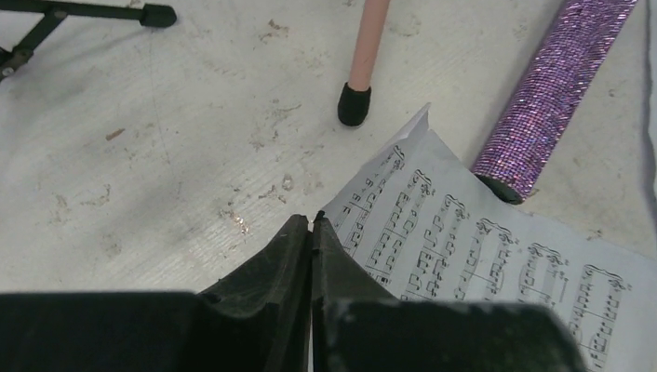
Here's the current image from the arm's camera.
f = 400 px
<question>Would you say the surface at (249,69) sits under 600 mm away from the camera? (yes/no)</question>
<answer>Yes</answer>
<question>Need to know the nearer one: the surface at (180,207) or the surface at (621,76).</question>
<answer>The surface at (180,207)</answer>
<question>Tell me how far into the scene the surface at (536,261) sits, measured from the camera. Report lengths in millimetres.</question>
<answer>Approximately 268 mm</answer>
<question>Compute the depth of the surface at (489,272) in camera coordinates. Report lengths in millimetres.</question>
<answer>Approximately 259 mm</answer>
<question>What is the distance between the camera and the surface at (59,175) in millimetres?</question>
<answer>Approximately 243 mm</answer>
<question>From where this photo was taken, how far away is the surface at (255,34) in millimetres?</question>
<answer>Approximately 272 mm</answer>
